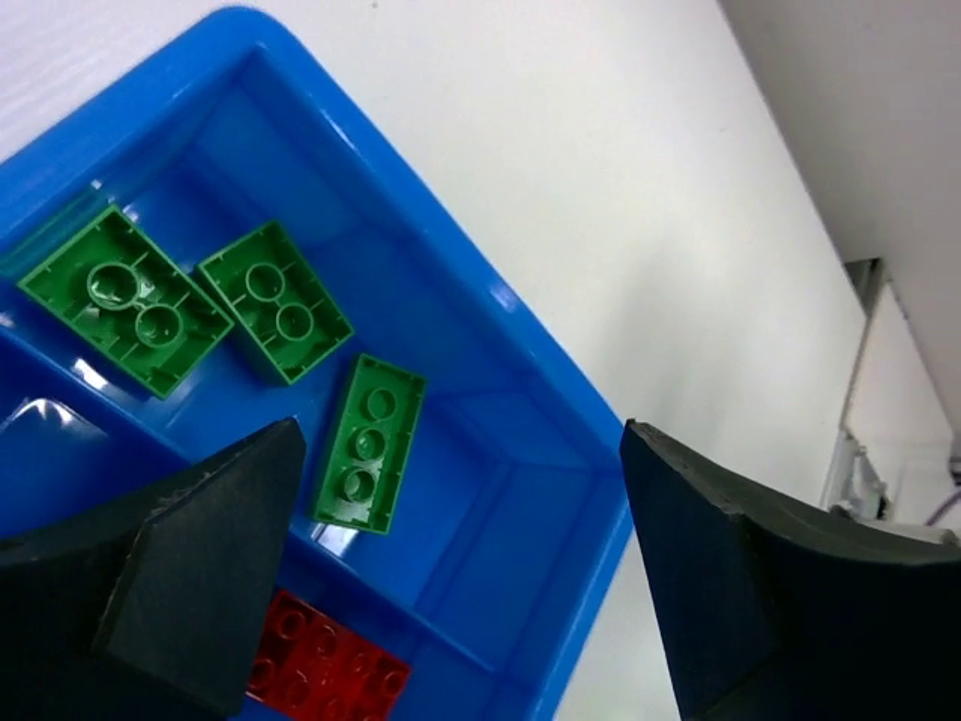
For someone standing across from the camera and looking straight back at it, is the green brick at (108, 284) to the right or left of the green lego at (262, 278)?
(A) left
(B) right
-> B
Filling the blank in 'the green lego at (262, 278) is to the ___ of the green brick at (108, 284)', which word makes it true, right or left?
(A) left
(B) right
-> B
